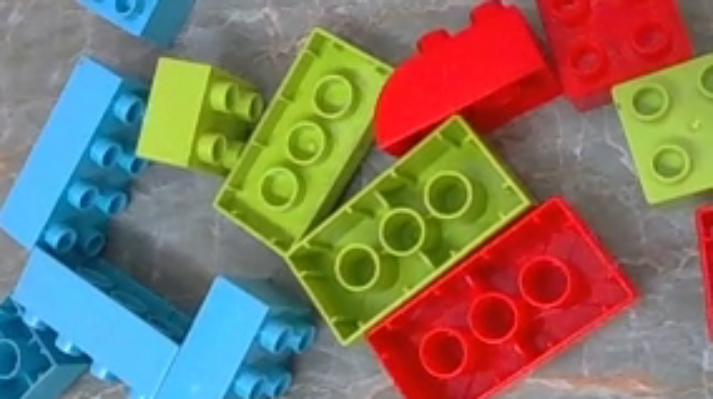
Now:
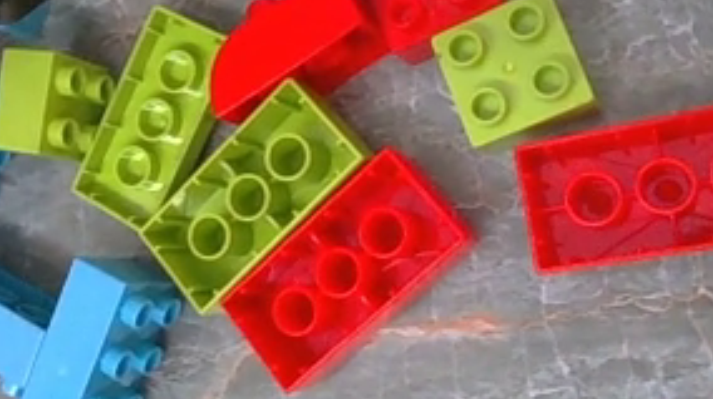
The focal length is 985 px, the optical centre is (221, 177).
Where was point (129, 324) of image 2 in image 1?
[267, 348]
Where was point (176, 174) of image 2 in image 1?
[325, 200]
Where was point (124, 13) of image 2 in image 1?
[277, 32]
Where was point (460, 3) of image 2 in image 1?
[647, 55]
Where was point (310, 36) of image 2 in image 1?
[484, 75]
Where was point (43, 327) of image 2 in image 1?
[178, 342]
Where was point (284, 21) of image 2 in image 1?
[460, 57]
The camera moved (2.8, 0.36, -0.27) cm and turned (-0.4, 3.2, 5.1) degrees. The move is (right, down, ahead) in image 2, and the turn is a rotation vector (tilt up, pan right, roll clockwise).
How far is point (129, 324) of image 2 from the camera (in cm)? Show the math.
In image 1: (267, 348)
Lens distortion: small
Without the rotation = (267, 348) rotated by (0.4, -3.2, -5.1) degrees = (227, 338)
Shift in x = 227 - 129 = 98 px
Pixels from centre = 227 - 221 = 6 px
Depth = (focal length · move right - pixels from centre · move ahead) / shift = (985 · 2.8 - 6 · (-0.27)) / 98 = (2758 - (-1.62)) / 98 = 2759.62 / 98 = 28.2 cm
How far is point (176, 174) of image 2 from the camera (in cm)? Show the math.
In image 1: (325, 200)
Lens distortion: small
Without the rotation = (325, 200) rotated by (0.4, -3.2, -5.1) degrees = (271, 186)
Shift in x = 271 - 176 = 95 px
Pixels from centre = 271 - 221 = 50 px
Depth = (focal length · move right - pixels from centre · move ahead) / shift = (985 · 2.8 - 50 · (-0.27)) / 95 = (2758 - (-13.5)) / 95 = 2771.5 / 95 = 29.2 cm
